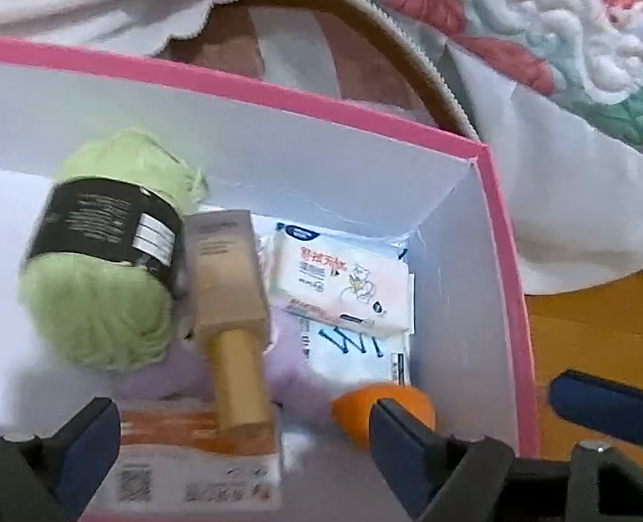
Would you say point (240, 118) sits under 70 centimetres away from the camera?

yes

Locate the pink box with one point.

(505, 277)

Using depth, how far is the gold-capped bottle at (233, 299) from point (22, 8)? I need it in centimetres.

21.9 centimetres

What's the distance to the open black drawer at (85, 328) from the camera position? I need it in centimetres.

no open black drawer visible

